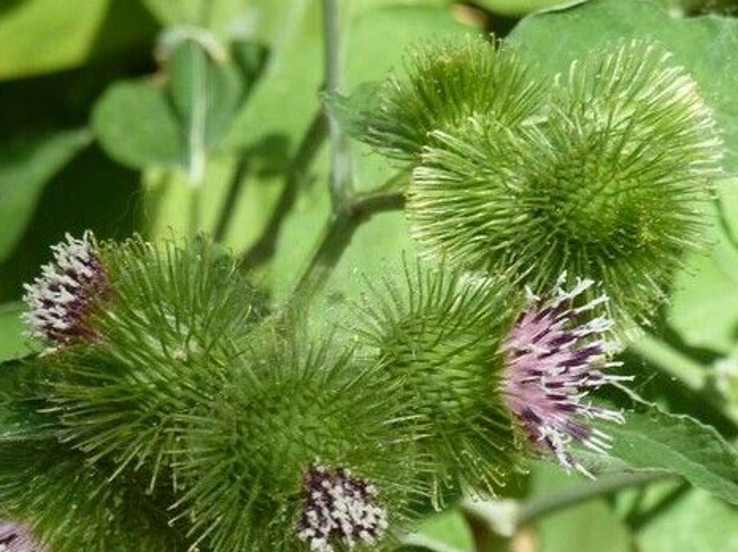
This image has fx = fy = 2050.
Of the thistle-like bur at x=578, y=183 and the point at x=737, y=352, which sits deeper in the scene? point at x=737, y=352
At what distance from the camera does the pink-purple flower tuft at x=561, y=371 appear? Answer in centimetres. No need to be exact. 19
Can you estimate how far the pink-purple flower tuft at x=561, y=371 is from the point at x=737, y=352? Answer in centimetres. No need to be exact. 6
